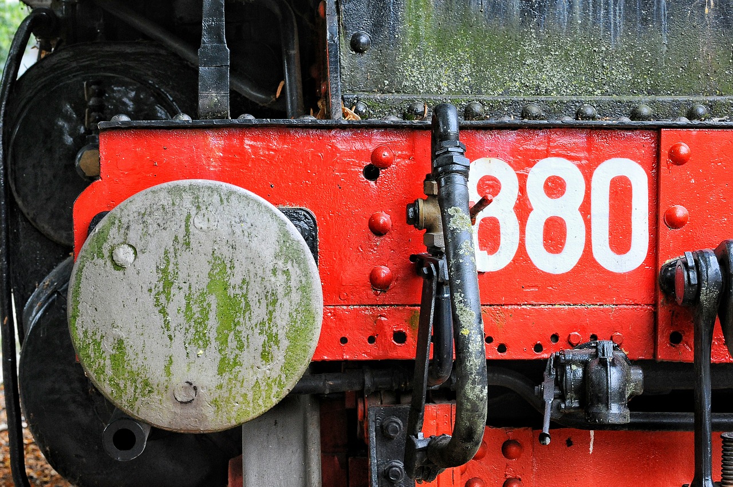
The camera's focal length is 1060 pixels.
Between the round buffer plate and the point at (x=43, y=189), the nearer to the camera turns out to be the round buffer plate.
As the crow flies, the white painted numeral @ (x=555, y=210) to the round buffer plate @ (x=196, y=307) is 2.3 feet.
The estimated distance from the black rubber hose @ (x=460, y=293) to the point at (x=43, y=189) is 4.2 feet.
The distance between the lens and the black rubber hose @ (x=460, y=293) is 5.9 feet.
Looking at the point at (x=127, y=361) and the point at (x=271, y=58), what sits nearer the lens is the point at (x=127, y=361).
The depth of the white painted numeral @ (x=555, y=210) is 6.6 feet.
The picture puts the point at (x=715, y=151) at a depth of 6.6 feet.
